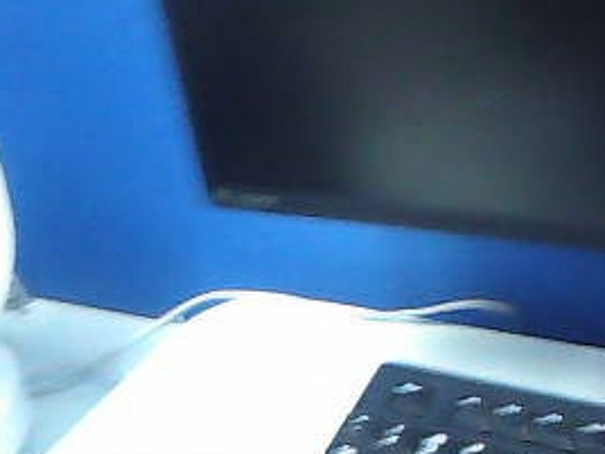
Along the camera's viewing axis, the surface at (425, 86) is 38.7 cm out.
Of the surface at (547, 16) and the surface at (39, 360), the lower depth value goes to the surface at (547, 16).
Along the camera's viewing axis, the surface at (129, 217) is 71.2 cm out.
Measured from the camera, the surface at (317, 12) is 39.2 cm away.
